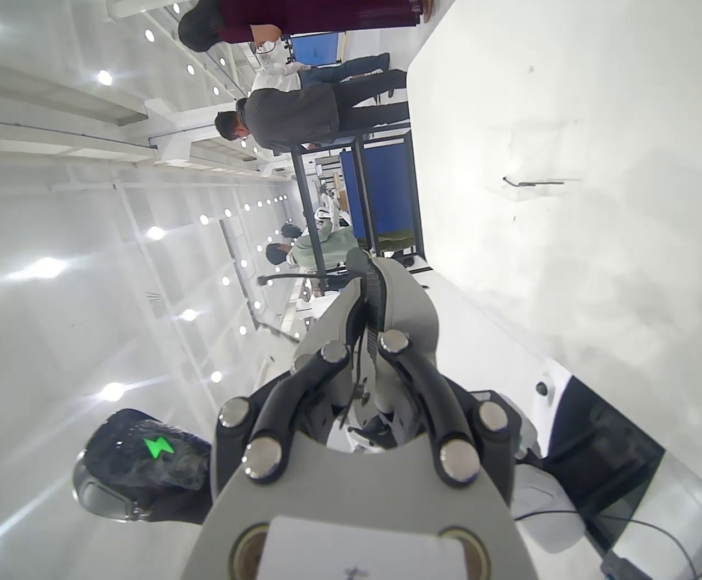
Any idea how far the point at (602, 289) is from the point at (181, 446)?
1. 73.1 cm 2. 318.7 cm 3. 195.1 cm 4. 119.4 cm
1. 73.1 cm
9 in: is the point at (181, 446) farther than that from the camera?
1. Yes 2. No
1. Yes
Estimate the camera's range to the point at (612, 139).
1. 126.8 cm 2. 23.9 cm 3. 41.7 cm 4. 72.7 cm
2. 23.9 cm
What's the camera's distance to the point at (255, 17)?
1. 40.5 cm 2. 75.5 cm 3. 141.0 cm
3. 141.0 cm
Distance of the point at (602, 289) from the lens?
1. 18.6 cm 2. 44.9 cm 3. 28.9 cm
3. 28.9 cm
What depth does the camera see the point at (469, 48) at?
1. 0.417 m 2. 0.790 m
1. 0.417 m
